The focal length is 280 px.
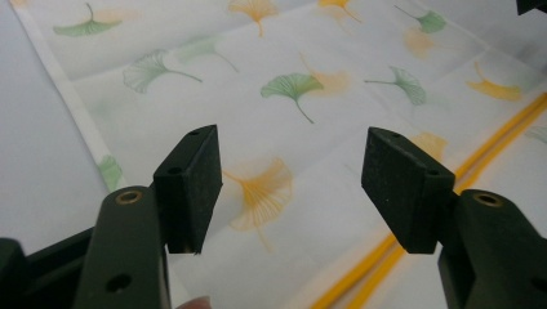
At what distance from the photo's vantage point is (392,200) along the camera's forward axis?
3.60 inches

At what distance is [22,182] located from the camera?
0.548ft

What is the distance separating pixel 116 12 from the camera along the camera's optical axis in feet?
0.878

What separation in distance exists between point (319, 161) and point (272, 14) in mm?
185

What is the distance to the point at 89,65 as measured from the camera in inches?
8.90

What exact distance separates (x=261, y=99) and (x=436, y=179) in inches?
6.65

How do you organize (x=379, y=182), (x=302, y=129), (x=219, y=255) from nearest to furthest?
1. (x=379, y=182)
2. (x=219, y=255)
3. (x=302, y=129)

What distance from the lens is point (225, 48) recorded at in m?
0.257

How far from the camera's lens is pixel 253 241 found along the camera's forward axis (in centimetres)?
16.4

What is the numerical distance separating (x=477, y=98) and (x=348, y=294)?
0.223 metres

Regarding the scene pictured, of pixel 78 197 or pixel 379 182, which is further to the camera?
pixel 78 197

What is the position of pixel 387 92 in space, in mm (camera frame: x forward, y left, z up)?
(250, -102, 56)

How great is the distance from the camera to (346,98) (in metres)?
0.239

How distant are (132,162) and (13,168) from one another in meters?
0.069

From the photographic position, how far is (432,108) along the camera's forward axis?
24.5 cm

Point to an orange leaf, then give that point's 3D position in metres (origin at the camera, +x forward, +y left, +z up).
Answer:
[262,193], at (0.182, 0.007, -0.025)

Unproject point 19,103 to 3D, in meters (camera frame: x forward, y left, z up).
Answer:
(0.197, 0.180, 0.036)

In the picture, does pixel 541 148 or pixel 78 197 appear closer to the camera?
pixel 78 197
